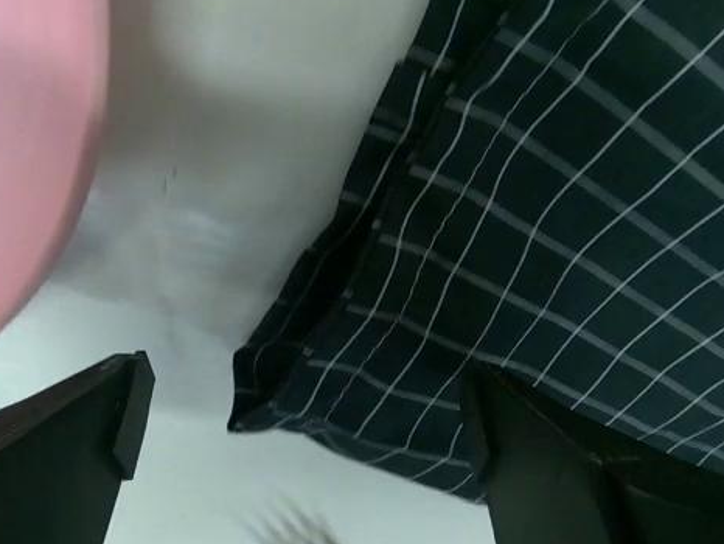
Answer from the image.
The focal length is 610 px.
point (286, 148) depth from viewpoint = 5.4 inches
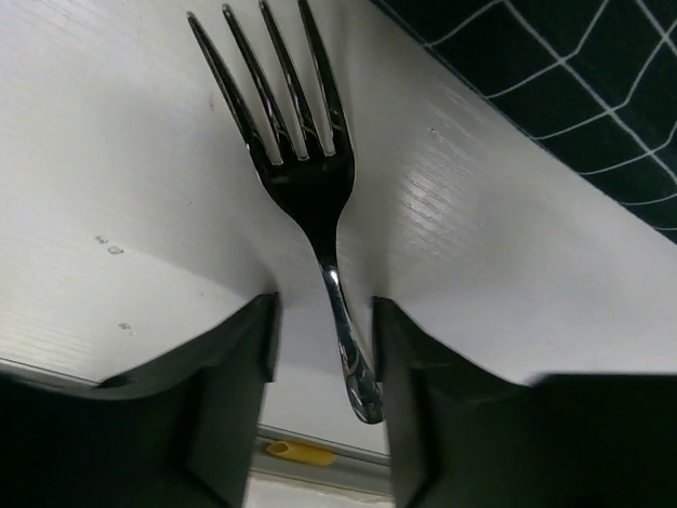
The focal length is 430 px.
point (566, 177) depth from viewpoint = 4.7 inches
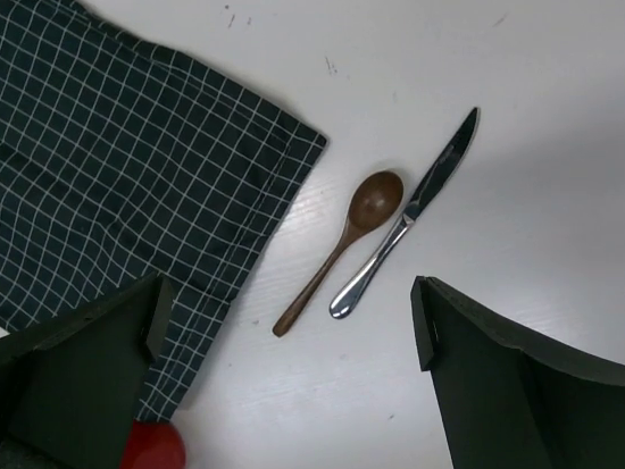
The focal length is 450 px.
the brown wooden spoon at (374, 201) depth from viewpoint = 12.6 inches
